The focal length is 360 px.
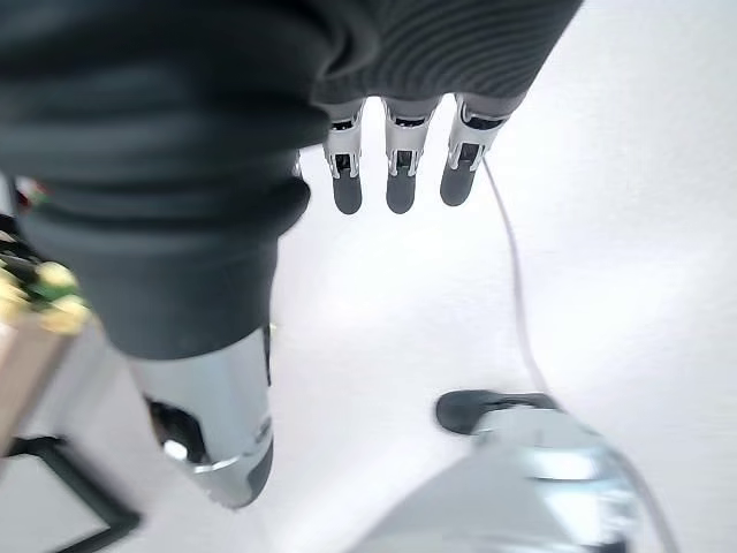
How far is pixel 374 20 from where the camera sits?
0.069m

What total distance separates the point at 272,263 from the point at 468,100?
7.2cm

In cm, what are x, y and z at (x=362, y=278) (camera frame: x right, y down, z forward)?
(2.1, -3.0, 68.3)

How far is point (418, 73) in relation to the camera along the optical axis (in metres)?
0.080

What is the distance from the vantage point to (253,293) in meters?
0.096

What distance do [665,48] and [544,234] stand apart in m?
0.366

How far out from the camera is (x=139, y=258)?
0.066m

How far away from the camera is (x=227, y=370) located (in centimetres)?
10.9

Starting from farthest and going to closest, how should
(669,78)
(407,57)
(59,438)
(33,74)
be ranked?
(59,438), (669,78), (407,57), (33,74)

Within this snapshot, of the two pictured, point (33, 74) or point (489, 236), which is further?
point (489, 236)

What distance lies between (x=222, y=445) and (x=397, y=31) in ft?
0.433

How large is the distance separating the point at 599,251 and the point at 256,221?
2.198 ft

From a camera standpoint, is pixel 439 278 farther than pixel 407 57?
Yes

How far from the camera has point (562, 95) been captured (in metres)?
0.621

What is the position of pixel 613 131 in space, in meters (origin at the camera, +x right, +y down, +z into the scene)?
(0.431, -0.267, 0.599)

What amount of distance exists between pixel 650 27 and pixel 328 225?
2.098 ft

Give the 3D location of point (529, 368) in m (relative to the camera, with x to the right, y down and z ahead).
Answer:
(0.292, 0.121, 0.598)

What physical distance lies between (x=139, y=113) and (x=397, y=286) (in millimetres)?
624

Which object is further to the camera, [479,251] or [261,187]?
[479,251]

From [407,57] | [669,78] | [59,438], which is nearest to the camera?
[407,57]

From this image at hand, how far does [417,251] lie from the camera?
657 mm

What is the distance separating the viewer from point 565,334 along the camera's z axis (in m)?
0.589

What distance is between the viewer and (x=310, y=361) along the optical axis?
0.702m
